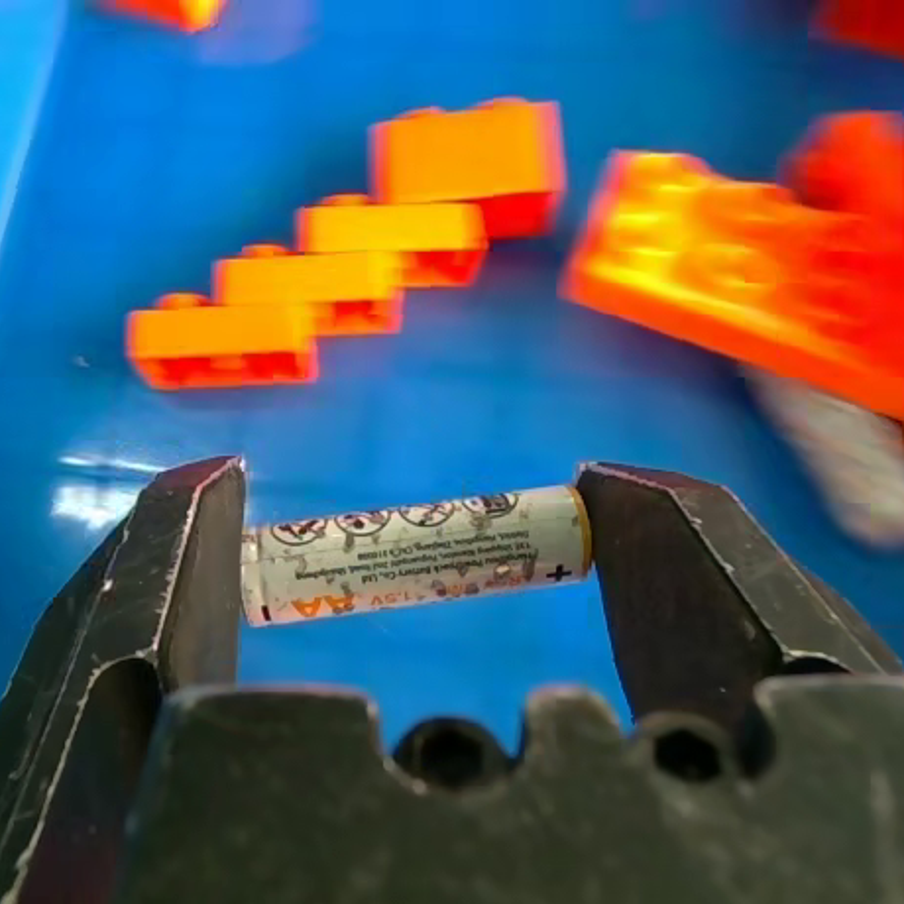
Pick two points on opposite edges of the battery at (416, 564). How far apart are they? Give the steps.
Actual size ≈ 1.3 cm
Opposite edges: (409, 508), (422, 601)
Apparent size = √((422 − 409)² + (601 − 508)²) = 94 px
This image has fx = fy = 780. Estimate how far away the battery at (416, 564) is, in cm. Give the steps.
Depth = focal length × actual size ÷ apparent size = 780 × 1.3 ÷ 94 = 10.8 cm
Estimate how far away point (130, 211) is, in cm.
15.7
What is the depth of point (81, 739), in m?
0.060
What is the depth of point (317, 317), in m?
0.143
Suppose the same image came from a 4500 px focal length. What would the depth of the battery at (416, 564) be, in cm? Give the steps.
Depth = focal length × actual size ÷ apparent size = 4500 × 1.3 ÷ 94 = 62.2 cm
